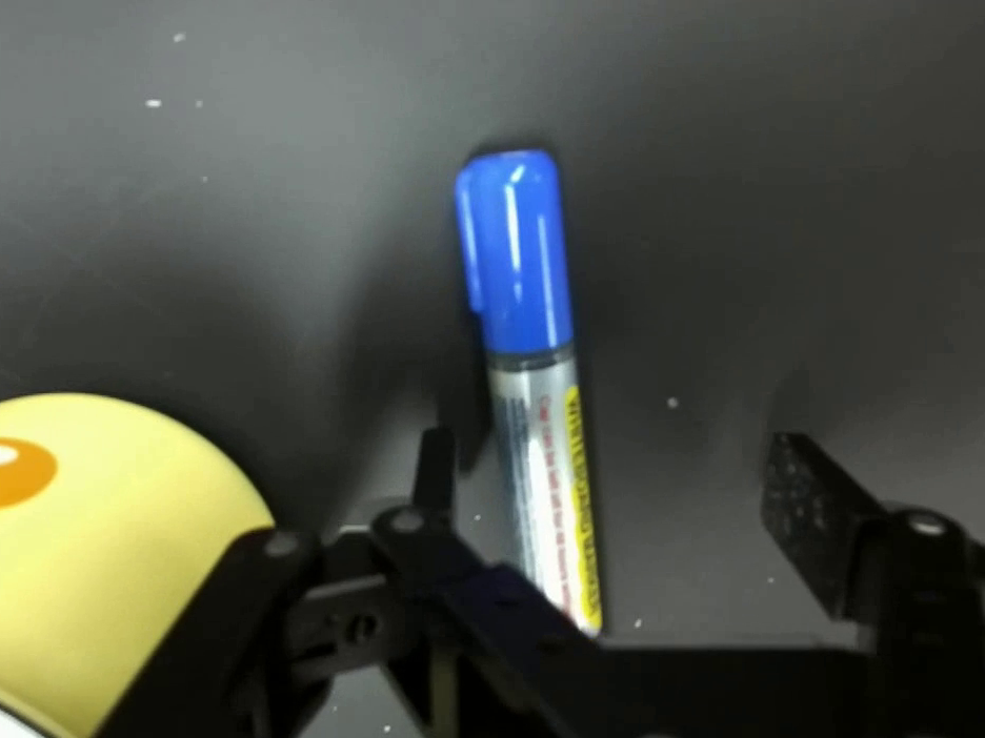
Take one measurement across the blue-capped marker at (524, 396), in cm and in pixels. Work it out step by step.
Real size ≈ 1.8 cm
Endpoints: (491, 400), (580, 391)
Size in the image = sqrt((580 - 491)^2 + (400 - 391)^2) = 89 px
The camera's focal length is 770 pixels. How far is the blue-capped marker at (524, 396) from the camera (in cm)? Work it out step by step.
Depth = focal length * real size / size in the image = 770 * 1.8 / 89 = 15.6 cm
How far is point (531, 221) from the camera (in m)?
0.143
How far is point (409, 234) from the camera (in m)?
0.157
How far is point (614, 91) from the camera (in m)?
0.148
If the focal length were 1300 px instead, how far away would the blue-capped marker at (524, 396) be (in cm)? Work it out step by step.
Depth = focal length * real size / size in the image = 1300 * 1.8 / 89 = 26.3 cm
